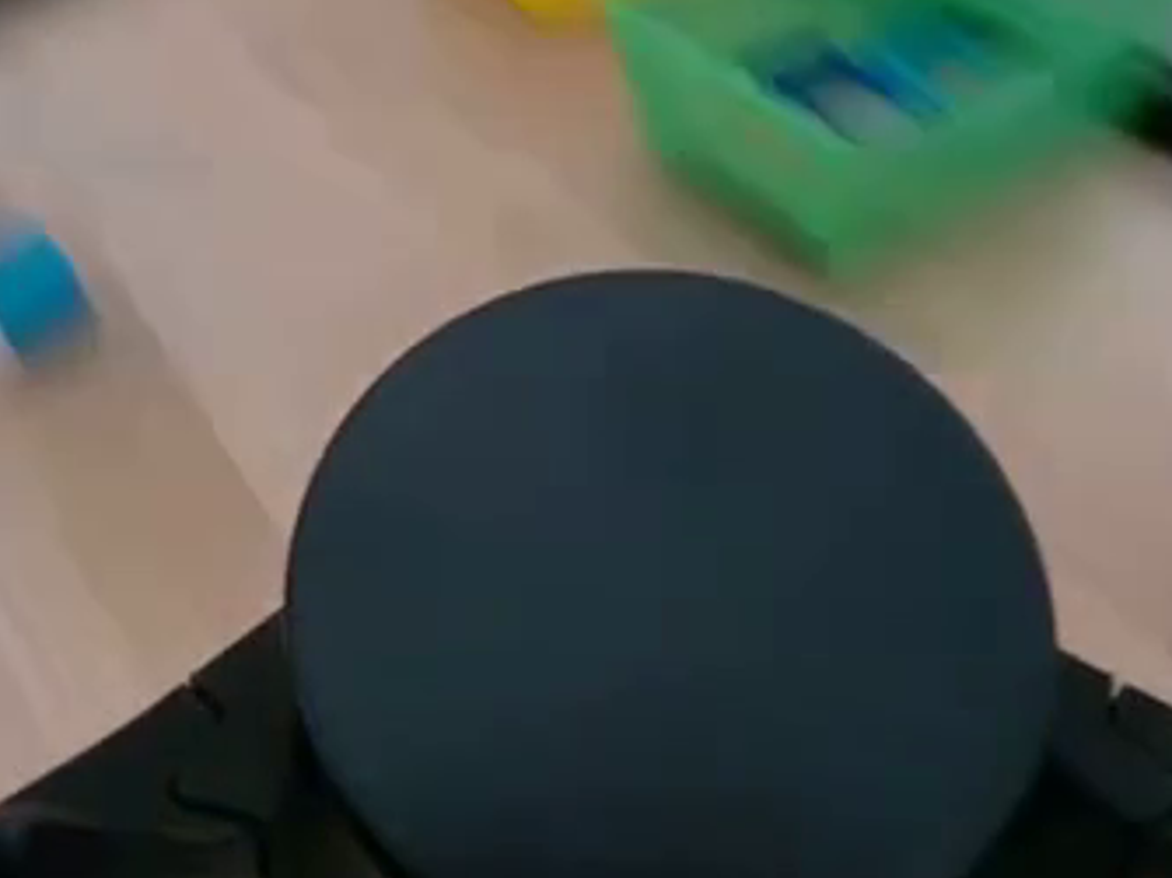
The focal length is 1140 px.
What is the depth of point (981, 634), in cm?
6.5
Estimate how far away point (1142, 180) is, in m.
0.356
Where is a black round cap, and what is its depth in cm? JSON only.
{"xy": [669, 617], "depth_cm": 6.6}
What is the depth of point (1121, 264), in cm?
32.9
